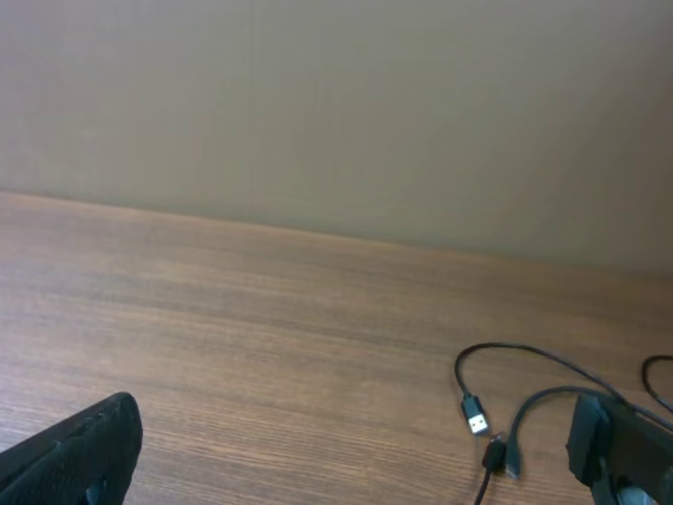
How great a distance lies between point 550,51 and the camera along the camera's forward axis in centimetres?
51.3

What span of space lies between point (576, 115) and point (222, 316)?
475 millimetres

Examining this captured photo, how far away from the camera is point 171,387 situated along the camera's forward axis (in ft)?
1.179

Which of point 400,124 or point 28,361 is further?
point 400,124

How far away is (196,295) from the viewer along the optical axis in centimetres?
48.0

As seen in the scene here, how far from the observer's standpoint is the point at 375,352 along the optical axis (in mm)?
413

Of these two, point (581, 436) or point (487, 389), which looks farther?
point (487, 389)

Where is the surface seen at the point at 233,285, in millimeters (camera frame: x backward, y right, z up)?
(-505, -112, -36)

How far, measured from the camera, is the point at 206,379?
37.1 centimetres

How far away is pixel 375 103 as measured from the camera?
571 millimetres

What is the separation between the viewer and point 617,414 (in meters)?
0.080

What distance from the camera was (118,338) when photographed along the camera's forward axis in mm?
409

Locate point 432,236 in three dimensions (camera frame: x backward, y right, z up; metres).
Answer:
(-0.638, 0.137, 0.023)

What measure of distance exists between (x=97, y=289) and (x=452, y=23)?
48.8 centimetres

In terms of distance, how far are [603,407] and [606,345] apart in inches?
16.80

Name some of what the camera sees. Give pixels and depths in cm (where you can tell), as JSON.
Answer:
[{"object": "cables", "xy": [513, 446]}, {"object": "beige wall", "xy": [368, 97], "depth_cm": 57.0}]

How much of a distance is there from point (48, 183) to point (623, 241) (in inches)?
32.79

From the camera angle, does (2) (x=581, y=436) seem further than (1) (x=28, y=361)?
No
